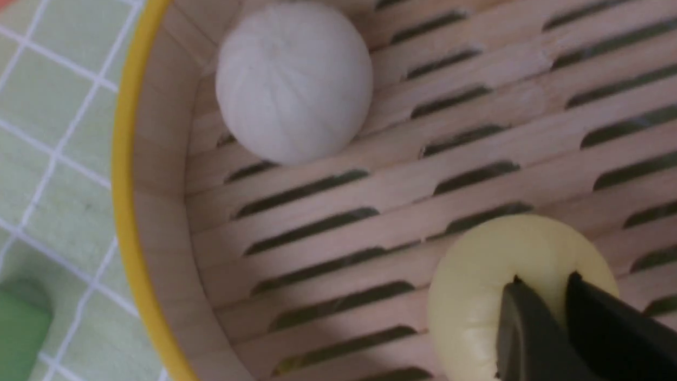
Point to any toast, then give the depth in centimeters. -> not in this picture
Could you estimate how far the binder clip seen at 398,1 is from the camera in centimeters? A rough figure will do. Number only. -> binder clip not found
